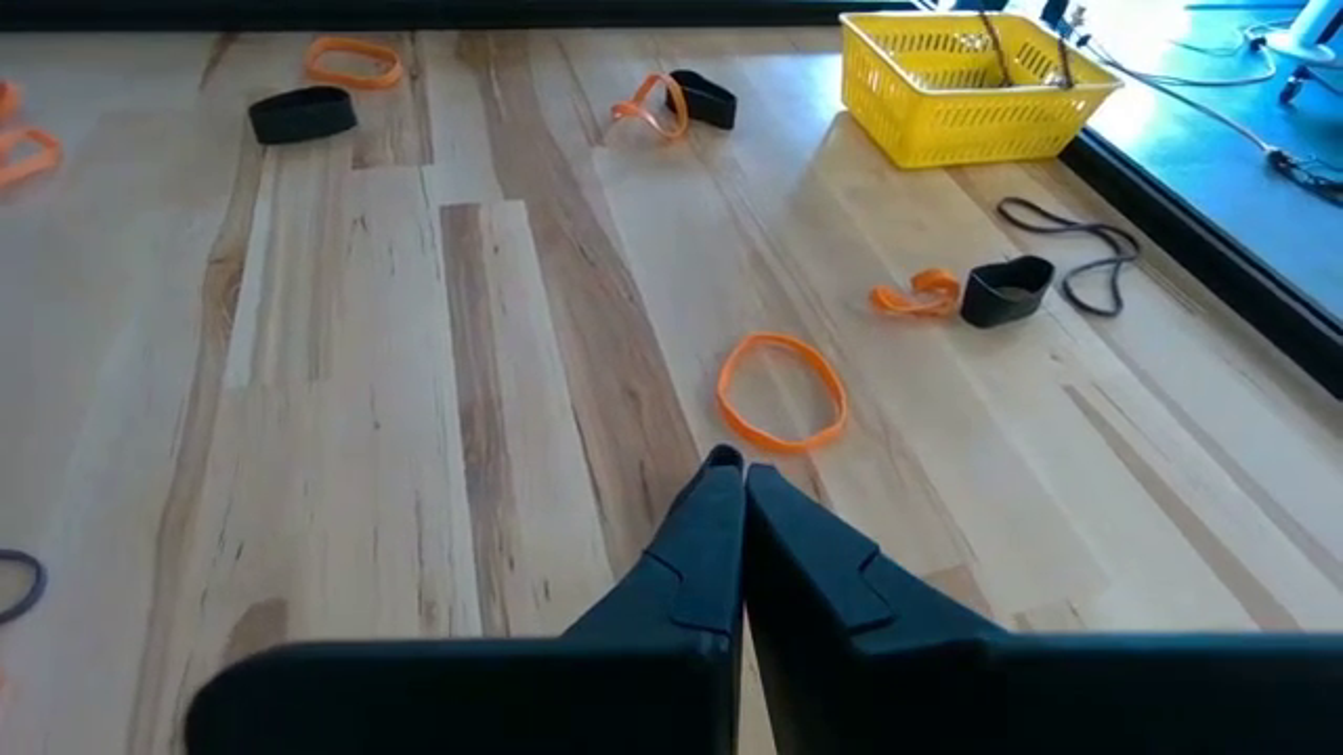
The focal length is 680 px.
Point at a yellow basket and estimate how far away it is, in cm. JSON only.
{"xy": [930, 101], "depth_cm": 38.9}
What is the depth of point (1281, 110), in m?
2.691
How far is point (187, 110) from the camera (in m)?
0.390
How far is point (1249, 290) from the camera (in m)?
0.363
